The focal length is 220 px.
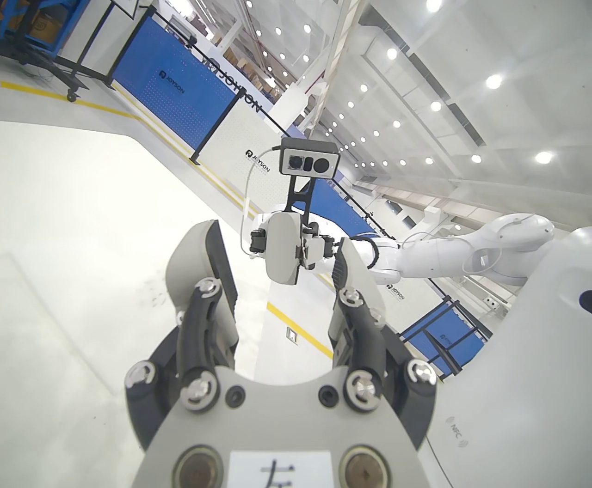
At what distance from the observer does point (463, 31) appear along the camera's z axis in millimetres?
2968

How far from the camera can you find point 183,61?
2710 mm

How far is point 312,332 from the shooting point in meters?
2.56

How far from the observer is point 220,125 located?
300.9 cm

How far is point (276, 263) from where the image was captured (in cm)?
18.6

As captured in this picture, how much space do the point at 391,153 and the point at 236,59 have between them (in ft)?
17.86

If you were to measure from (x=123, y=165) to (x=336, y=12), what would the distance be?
5.79 meters

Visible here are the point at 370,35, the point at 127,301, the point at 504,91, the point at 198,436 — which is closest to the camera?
the point at 198,436

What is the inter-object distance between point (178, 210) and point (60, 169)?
23.8cm

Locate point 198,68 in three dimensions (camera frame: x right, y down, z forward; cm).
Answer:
(-115.4, -229.2, 273.9)

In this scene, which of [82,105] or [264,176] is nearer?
[82,105]

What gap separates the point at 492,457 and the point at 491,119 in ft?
18.93

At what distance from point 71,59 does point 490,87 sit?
19.733 feet

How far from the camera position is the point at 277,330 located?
2.11m

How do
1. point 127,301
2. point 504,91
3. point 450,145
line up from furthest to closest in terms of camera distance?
point 450,145
point 504,91
point 127,301

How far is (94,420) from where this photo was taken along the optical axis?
188mm

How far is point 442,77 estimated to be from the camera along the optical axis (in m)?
3.88

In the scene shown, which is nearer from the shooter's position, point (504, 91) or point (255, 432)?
point (255, 432)

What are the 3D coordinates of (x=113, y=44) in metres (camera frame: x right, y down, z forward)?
(-2.191, -2.516, 2.495)

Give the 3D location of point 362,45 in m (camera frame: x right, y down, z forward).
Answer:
(1.619, -4.320, 4.530)

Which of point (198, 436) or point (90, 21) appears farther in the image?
point (90, 21)

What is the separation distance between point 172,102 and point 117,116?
76.0 centimetres

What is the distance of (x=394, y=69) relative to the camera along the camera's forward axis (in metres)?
4.52
